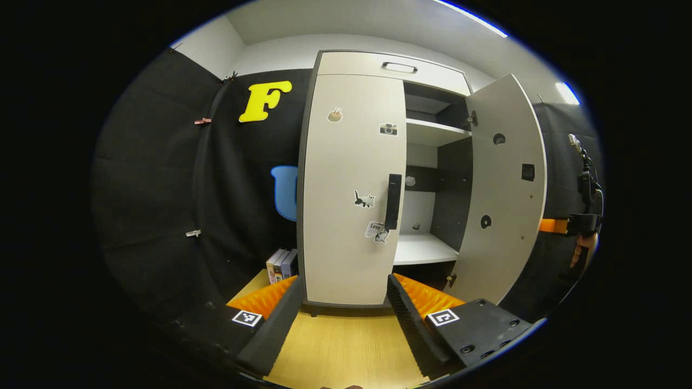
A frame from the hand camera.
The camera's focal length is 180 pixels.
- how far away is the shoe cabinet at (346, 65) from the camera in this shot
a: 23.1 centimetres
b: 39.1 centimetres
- b: 39.1 centimetres
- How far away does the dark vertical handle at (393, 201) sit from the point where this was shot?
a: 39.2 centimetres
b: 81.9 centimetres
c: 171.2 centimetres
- a: 39.2 centimetres
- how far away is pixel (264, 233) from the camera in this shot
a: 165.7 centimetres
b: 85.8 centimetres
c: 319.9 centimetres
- b: 85.8 centimetres
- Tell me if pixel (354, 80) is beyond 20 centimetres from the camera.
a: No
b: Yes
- b: Yes
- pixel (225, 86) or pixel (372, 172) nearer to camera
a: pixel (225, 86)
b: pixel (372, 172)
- b: pixel (372, 172)
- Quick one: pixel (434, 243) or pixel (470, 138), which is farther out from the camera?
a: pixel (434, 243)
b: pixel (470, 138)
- a: pixel (434, 243)
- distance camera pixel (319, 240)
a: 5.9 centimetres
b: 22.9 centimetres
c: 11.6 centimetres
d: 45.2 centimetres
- d: 45.2 centimetres
